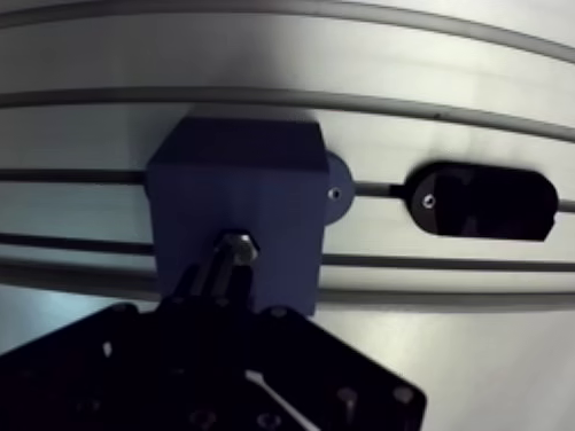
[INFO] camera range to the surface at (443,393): 0.325 m
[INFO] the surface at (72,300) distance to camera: 0.279 m
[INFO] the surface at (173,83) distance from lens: 0.223 m
